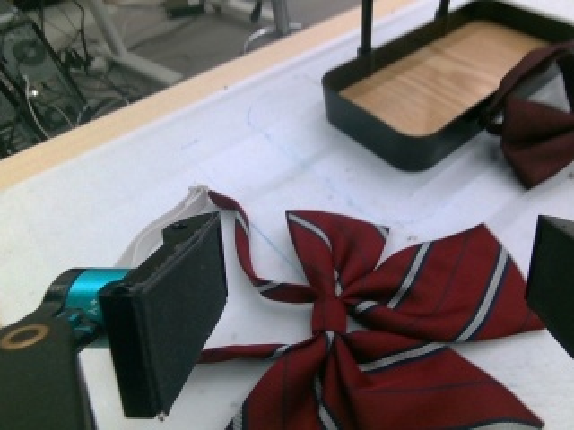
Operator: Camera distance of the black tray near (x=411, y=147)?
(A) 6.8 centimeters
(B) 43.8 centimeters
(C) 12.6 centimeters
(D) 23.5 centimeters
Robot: D
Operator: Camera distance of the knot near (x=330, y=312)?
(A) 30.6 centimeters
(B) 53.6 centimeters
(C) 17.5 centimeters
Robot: C
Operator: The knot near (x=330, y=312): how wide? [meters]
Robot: 0.016 meters.
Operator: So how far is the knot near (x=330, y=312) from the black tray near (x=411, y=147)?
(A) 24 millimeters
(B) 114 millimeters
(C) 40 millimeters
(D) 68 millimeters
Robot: B
